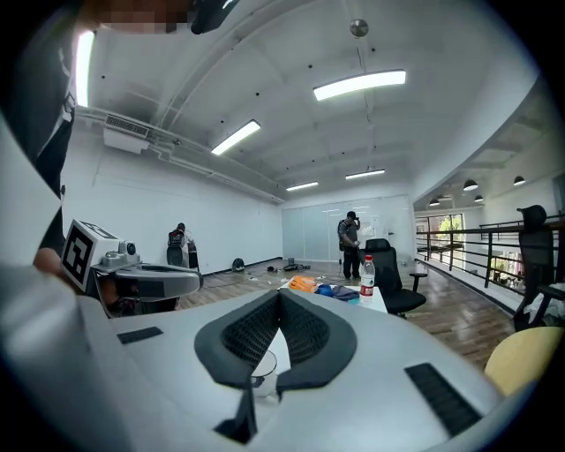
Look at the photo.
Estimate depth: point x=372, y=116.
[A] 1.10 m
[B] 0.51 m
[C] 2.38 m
[C] 2.38 m

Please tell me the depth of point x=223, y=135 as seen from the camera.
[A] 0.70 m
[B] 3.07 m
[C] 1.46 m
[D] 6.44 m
[B] 3.07 m

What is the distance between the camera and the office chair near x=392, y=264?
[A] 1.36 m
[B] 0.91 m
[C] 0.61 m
[A] 1.36 m

